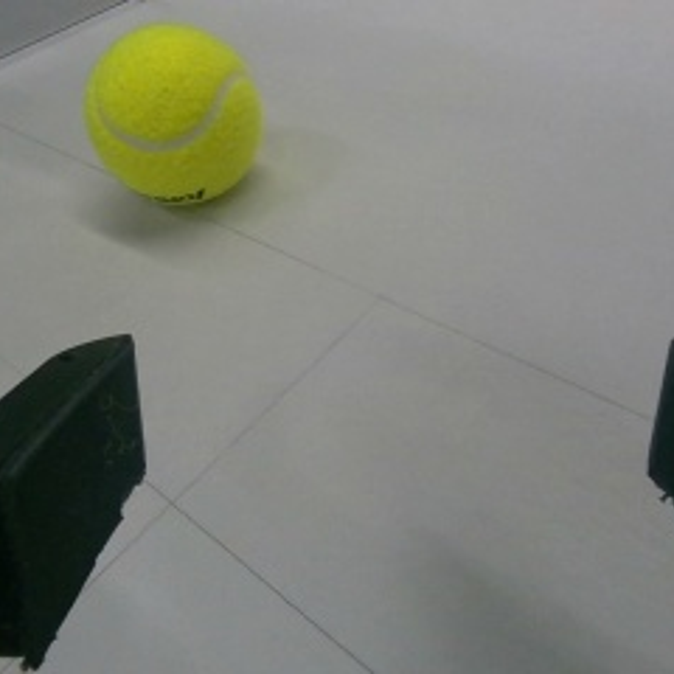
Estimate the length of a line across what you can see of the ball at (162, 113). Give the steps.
Real span ≈ 6.3 cm
Edge pixels: (85, 113), (259, 113)
Span in pixels = 259 - 85 = 174 px
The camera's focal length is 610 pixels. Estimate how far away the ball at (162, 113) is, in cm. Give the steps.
Depth = focal length · real span / span in pixels = 610 · 6.3 / 174 = 22.1 cm
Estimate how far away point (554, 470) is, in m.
0.157
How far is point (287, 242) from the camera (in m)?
0.231
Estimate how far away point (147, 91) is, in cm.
20.8
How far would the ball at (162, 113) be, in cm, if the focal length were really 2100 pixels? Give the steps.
Depth = focal length · real span / span in pixels = 2100 · 6.3 / 174 = 76.0 cm
